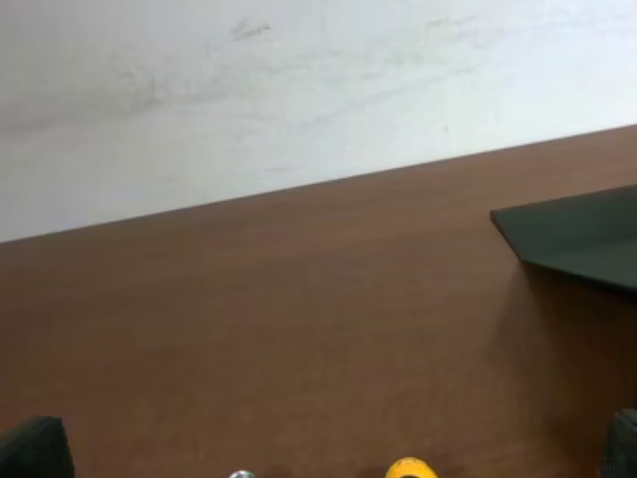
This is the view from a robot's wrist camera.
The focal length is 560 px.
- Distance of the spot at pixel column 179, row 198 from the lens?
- Its depth is about 63.4 cm.
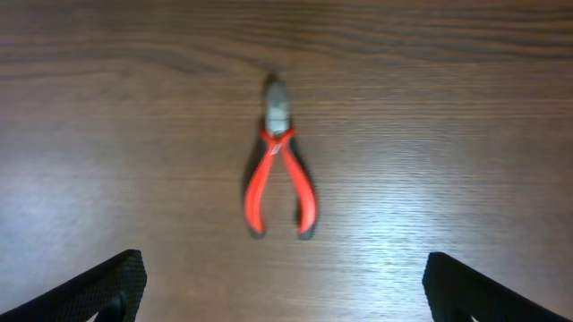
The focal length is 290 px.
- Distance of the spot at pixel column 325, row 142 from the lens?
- Its depth is about 19.3 cm.
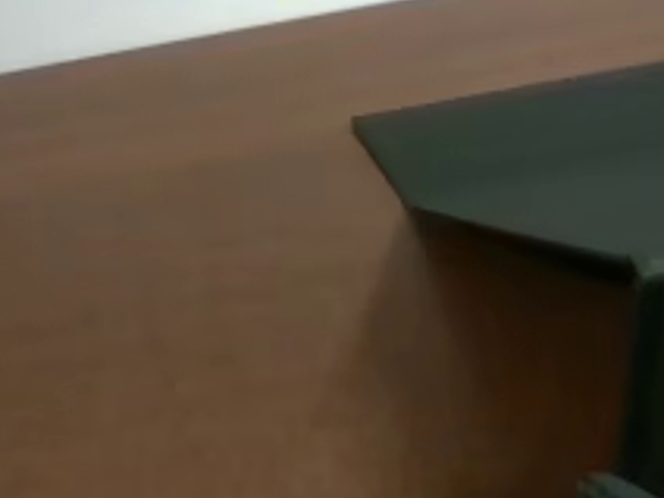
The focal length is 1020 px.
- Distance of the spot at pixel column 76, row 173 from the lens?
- Its depth is about 49.2 cm.
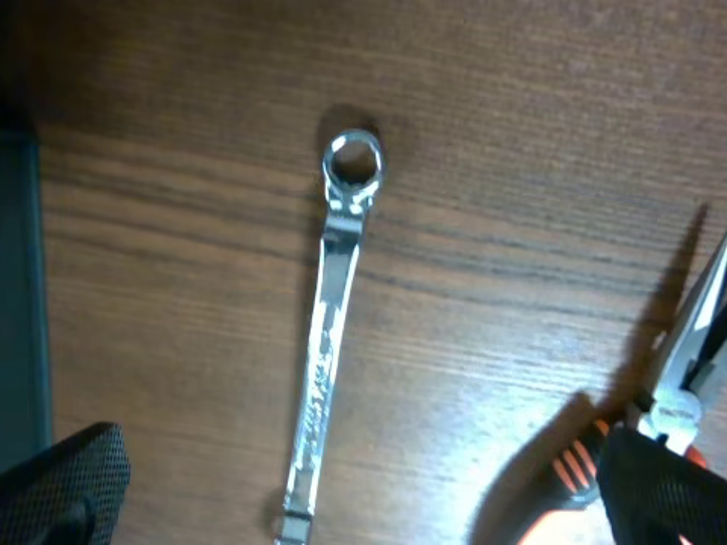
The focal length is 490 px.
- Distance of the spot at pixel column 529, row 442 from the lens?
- Its depth is about 17.9 cm.
